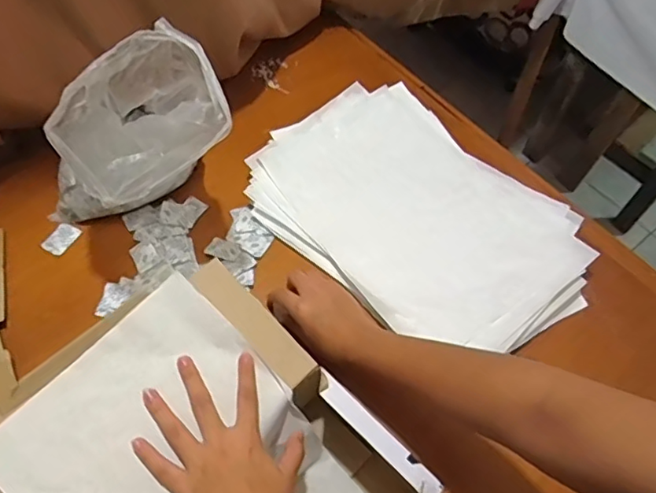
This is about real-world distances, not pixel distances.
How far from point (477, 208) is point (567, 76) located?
39.34 inches

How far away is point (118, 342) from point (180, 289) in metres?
0.07

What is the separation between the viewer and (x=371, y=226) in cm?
69.9

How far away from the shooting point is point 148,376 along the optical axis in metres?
0.48

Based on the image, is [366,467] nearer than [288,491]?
No

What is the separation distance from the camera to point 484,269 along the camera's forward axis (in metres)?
0.67

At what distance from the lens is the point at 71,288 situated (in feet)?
2.13

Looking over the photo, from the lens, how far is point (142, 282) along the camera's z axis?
2.126 feet

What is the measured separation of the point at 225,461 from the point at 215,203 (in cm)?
36.4

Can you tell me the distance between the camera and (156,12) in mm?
646

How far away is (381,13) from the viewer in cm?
95.2

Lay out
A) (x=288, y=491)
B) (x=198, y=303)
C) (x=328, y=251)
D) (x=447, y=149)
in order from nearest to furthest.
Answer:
(x=288, y=491) → (x=198, y=303) → (x=328, y=251) → (x=447, y=149)

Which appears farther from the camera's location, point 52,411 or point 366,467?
point 366,467

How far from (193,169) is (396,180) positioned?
0.881 ft

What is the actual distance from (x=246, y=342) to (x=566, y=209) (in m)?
0.45

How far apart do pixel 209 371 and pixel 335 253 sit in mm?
234

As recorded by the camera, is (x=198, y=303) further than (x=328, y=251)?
No

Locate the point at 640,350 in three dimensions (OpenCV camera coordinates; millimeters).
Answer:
(362, 120, 645)

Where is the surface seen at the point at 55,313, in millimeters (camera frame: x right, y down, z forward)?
(-308, 76, 629)

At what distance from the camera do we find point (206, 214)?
70.8 cm

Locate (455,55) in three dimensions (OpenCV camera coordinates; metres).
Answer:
(0.436, -0.654, 1.912)

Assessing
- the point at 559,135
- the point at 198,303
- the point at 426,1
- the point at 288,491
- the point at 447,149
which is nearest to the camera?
the point at 288,491

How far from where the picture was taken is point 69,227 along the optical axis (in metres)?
0.69
